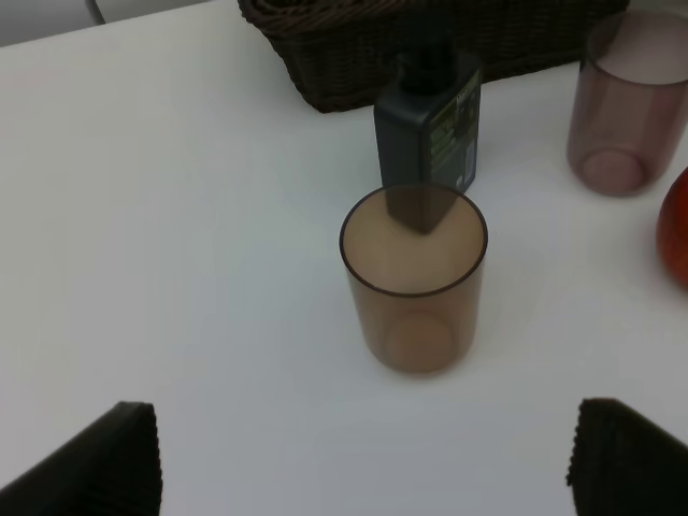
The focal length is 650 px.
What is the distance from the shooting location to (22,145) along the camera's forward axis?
54.8 centimetres

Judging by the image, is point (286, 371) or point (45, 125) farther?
point (45, 125)

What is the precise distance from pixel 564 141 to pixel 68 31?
52.8cm

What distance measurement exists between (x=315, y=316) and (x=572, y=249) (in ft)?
0.550

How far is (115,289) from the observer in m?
0.447

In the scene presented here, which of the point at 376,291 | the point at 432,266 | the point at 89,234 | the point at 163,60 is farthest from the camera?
the point at 163,60

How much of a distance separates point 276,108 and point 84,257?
7.50 inches

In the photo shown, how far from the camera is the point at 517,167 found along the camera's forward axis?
0.464 meters

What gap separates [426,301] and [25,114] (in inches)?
17.07

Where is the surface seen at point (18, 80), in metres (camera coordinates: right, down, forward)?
(-0.296, -0.159, 0.604)

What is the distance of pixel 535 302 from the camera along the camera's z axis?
396 millimetres

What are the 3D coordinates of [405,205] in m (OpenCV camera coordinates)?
(0.034, -0.026, 0.353)

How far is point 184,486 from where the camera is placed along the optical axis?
360 mm

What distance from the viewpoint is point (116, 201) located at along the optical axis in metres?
0.496

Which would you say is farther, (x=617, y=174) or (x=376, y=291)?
(x=617, y=174)

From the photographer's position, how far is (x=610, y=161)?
41.2 cm

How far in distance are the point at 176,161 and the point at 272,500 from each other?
10.92 inches

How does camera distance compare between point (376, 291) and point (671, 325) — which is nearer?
point (376, 291)

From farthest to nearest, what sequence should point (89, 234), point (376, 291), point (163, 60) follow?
point (163, 60) → point (89, 234) → point (376, 291)

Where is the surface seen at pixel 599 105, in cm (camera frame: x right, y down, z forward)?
(15.1, -8.7, 38.9)

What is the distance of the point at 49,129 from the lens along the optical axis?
0.556m

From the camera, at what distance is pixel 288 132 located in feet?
1.695

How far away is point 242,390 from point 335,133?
8.61 inches
